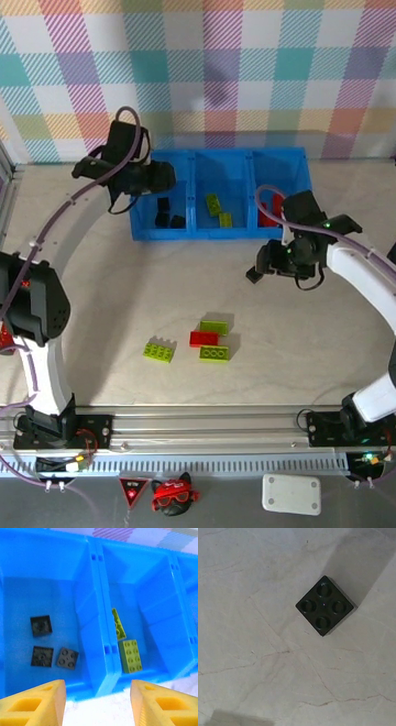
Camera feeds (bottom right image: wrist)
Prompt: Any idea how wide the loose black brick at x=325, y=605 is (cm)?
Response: I'd say 3.3 centimetres.

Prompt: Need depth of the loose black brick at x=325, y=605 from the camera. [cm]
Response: Roughly 18.9 centimetres.

